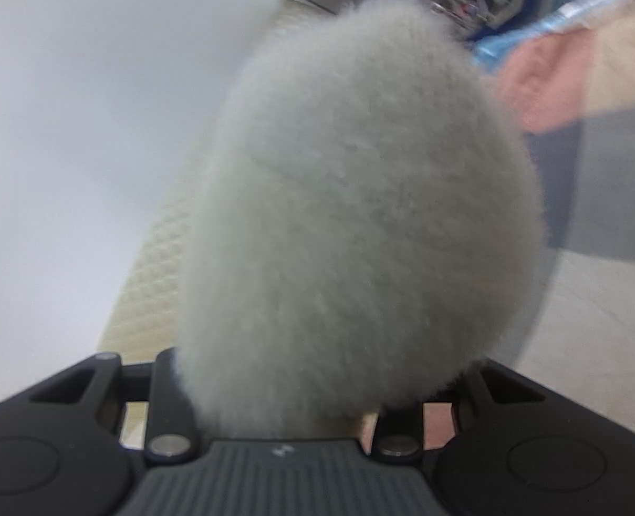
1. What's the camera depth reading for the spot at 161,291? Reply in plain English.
Roughly 110.0 centimeters.
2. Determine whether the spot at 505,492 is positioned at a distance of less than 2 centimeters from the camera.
no
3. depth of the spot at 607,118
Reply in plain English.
The spot at 607,118 sits about 31.0 centimeters away.
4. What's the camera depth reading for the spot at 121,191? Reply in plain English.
It's 114.0 centimeters away.
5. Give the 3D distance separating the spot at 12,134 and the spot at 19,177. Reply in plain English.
Approximately 17.0 centimeters.
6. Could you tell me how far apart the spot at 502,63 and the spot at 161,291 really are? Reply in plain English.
I'd say 104.8 centimeters.
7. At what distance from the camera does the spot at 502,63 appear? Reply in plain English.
Maybe 52.5 centimeters.
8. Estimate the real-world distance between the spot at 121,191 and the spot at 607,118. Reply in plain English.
About 126.3 centimeters apart.
